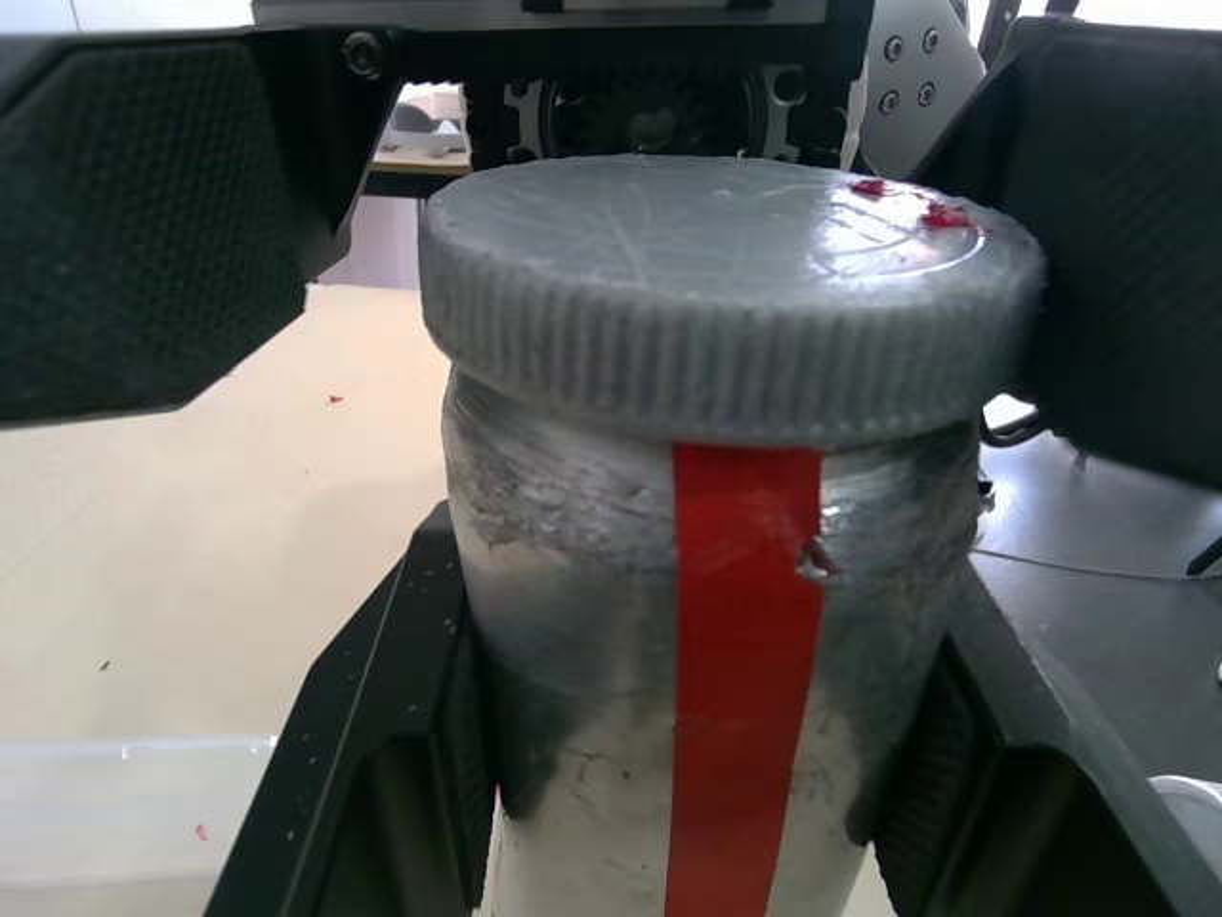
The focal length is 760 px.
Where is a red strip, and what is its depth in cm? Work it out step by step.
Pixel: (745, 501)
Endpoints: (679, 681), (809, 683)
Size in the image = √((809 - 679)² + (683 - 681)²) = 130 px
True size ≈ 1.0 cm
Distance from the camera = focal length · true size / size in the image = 760 · 1.0 / 130 = 5.8 cm
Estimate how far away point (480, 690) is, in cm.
6.9
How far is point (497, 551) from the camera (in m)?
0.060
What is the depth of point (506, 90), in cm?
9.9
